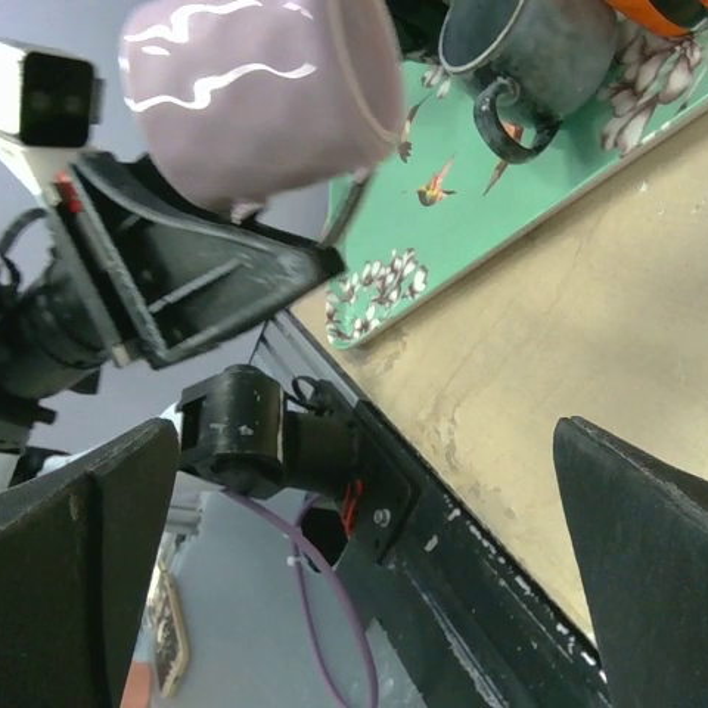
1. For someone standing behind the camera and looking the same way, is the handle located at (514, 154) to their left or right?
Right
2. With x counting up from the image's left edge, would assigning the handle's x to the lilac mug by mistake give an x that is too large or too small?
Too large
